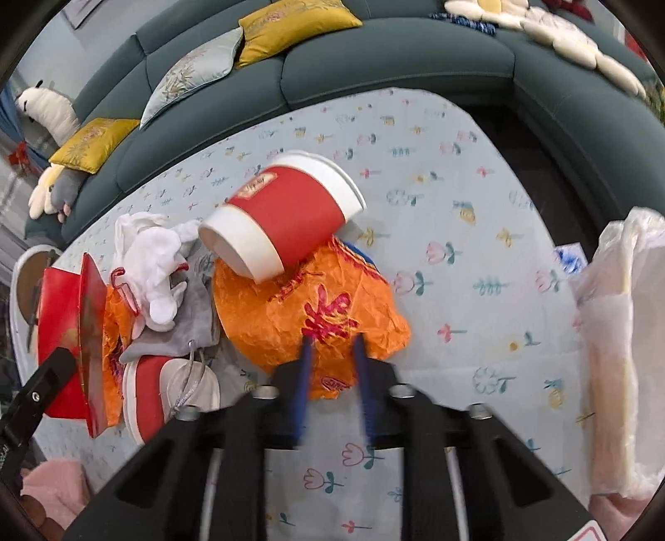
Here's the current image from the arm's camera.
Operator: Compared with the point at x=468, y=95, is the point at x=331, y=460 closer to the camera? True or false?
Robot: True.
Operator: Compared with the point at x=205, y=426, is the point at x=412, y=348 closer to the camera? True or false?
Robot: False.
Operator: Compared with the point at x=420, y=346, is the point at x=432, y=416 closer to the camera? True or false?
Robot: True.
